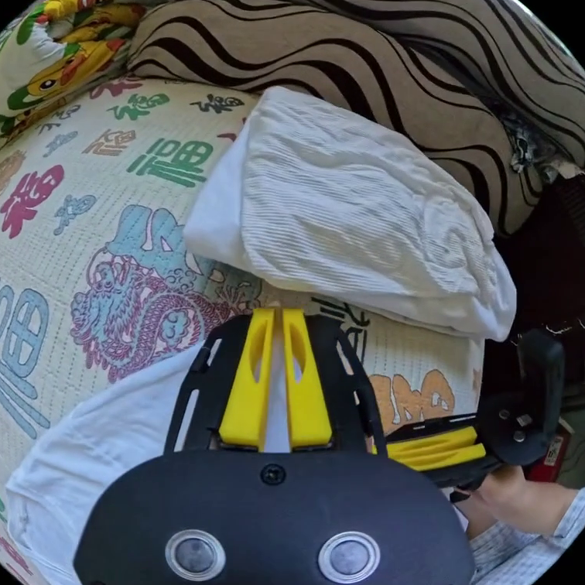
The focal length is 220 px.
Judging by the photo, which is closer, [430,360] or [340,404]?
[340,404]

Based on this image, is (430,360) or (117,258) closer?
(117,258)

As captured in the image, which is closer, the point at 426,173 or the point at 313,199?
the point at 313,199

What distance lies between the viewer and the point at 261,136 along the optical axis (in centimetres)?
17.9

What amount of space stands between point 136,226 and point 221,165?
10.6cm

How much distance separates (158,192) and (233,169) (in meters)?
0.105

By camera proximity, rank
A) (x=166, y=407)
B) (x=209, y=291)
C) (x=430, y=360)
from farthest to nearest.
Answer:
1. (x=430, y=360)
2. (x=209, y=291)
3. (x=166, y=407)

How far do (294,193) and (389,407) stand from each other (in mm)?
232

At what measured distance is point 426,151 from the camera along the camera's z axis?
0.348m

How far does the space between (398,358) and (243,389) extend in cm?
21.3

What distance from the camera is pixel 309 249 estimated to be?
0.152m

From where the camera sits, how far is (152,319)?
161mm

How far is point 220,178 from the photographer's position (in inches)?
6.50

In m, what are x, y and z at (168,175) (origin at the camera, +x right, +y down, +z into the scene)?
(-0.147, -0.144, 0.215)

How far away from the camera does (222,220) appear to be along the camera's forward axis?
0.143 m

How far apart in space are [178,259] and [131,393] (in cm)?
12.6

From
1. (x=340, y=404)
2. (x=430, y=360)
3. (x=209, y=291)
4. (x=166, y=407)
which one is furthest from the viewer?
(x=430, y=360)

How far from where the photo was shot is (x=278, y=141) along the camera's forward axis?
17.7 cm

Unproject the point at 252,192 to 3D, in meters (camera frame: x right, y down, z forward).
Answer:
(-0.030, -0.078, 0.157)

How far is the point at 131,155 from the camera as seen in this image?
20.9 centimetres

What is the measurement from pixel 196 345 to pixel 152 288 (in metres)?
0.066

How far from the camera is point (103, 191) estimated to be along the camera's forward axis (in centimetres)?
18.1

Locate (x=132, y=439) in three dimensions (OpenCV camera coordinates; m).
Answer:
(-0.130, 0.119, 0.121)
